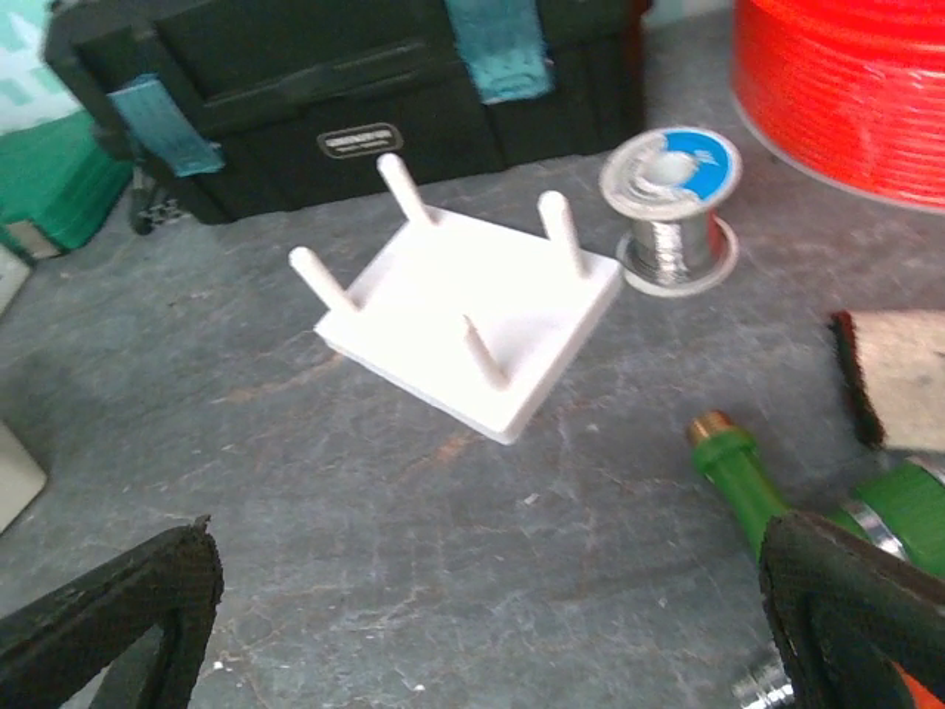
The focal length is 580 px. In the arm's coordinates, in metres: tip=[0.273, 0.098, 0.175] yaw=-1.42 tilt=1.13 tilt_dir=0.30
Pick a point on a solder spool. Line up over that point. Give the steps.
Solder spool: at (668, 177)
Spot straight below the gripper: (606, 678)
Gap right in the image ≈ 0.064 m
Gap up in the image ≈ 0.204 m
Image right, in the arm's axes = (cos(yaw), sin(yaw)) = (cos(-1.42), sin(-1.42)) = (0.150, -0.989)
Image up, in the arm's axes = (-sin(yaw), cos(yaw)) = (0.989, 0.150)
Move = gap right × image right + gap up × image up = 0.064 × (0.150, -0.989) + 0.204 × (0.989, 0.150) = (0.211, -0.033) m
New position = tip + move = (0.273, 0.098) + (0.211, -0.033) = (0.484, 0.065) m
Distance to move = √(0.211² + (-0.033)²) = 0.214 m
Lined up before moving (within 0.02 m)? 0.214 ≥ 0.02, so no
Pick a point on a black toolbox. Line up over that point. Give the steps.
Black toolbox: at (303, 87)
Spot straight below the gripper: (606, 678)
Gap right in the image ≈ -0.129 m
Gap up in the image ≈ 0.308 m
Image right, in the arm's axes = (cos(yaw), sin(yaw)) = (cos(-1.42), sin(-1.42)) = (0.150, -0.989)
Image up, in the arm's axes = (-sin(yaw), cos(yaw)) = (0.989, 0.150)
Move = gap right × image right + gap up × image up = -0.129 × (0.150, -0.989) + 0.308 × (0.989, 0.150) = (0.285, 0.174) m
New position = tip + move = (0.273, 0.098) + (0.285, 0.174) = (0.558, 0.272) m
Distance to move = √(0.285² + 0.174²) = 0.334 m
Lined up before moving (within 0.02 m)? 0.334 ≥ 0.02, so no
